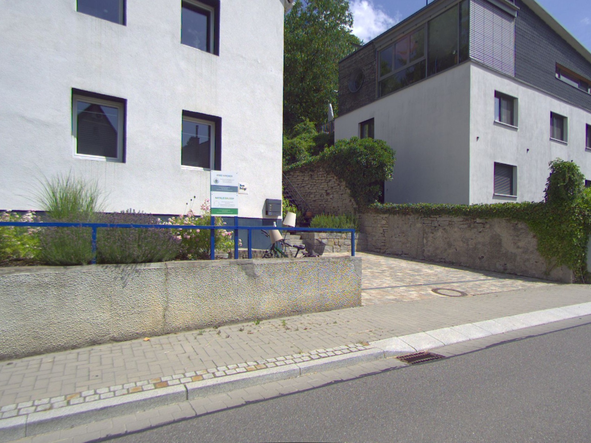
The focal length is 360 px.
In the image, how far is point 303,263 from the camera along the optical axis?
5.68 metres

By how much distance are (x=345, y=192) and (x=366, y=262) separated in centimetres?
462

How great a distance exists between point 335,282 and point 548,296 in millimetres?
4639

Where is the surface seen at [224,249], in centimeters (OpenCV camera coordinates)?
(-116, 43, 599)

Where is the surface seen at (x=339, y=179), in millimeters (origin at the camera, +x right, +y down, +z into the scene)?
(1818, -1667, 14941)

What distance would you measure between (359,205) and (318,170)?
258 centimetres

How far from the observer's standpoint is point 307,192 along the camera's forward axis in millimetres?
16191

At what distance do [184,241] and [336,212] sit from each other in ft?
29.8

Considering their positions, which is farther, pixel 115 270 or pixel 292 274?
pixel 292 274

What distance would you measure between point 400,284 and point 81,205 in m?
6.28

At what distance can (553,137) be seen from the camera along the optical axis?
17454 millimetres

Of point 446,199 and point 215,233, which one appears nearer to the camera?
point 215,233

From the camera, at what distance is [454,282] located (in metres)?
8.66

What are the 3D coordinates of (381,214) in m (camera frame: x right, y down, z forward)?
(3.23, -0.26, 13.67)

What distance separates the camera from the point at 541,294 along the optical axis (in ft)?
24.7

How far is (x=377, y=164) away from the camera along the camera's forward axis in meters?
13.9

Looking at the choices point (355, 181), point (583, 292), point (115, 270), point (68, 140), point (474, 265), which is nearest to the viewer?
point (115, 270)

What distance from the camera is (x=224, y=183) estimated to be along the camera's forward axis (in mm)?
5087

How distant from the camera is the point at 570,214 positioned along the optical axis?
9.58 meters

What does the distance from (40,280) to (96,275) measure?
0.51 m

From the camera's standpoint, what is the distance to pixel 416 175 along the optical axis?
52.1ft

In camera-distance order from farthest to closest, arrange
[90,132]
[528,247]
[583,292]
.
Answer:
1. [90,132]
2. [528,247]
3. [583,292]

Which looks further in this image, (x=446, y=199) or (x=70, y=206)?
(x=446, y=199)
